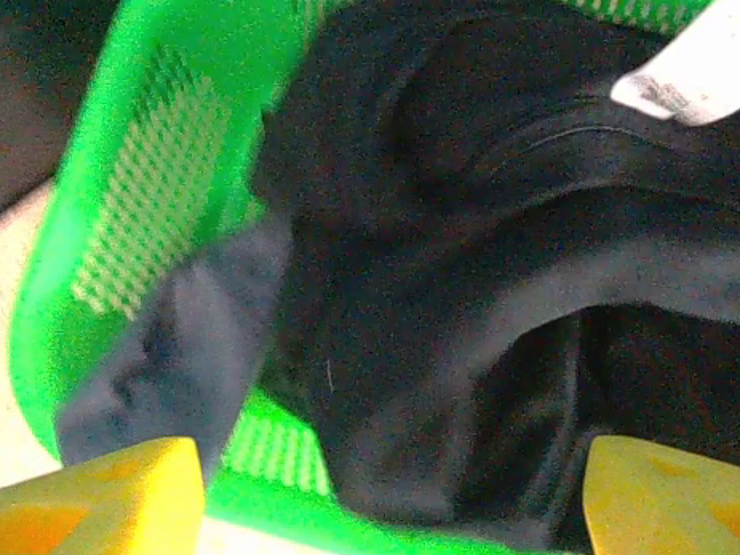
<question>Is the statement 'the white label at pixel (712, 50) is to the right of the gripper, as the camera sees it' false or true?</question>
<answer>true</answer>
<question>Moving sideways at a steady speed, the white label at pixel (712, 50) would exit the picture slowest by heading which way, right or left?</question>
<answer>left</answer>
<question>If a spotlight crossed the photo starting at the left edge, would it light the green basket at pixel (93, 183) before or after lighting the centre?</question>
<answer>before</answer>
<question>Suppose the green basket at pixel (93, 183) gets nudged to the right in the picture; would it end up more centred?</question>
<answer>yes</answer>
